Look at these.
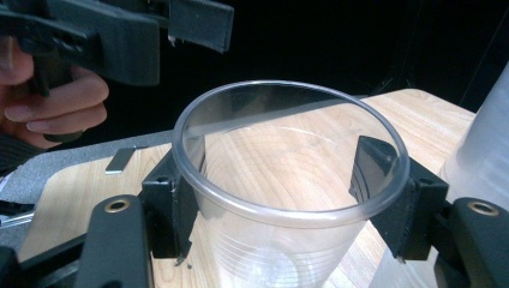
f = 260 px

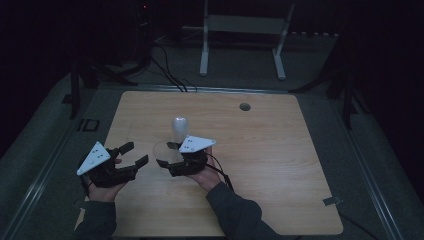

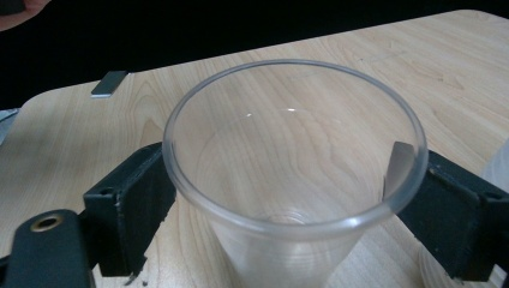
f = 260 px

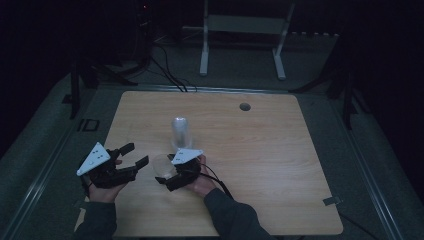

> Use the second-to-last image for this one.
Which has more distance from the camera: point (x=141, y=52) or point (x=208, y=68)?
Point (x=141, y=52) is further away.
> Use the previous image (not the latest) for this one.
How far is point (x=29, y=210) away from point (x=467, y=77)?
0.382 m
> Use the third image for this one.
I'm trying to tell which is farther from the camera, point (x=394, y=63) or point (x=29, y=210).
Point (x=394, y=63) is more distant.
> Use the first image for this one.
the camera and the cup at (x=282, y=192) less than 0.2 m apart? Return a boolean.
true
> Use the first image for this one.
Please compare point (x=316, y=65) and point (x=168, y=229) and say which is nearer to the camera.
Point (x=168, y=229) is nearer the lens.
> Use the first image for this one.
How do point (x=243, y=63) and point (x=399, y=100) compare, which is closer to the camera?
Point (x=399, y=100) is closer to the camera.
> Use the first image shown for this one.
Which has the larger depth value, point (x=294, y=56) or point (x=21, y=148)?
point (x=294, y=56)
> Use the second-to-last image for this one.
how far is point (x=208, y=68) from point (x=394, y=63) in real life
They're about 0.204 m apart.
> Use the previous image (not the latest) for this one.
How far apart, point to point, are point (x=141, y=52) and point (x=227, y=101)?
Just about 0.626 m.
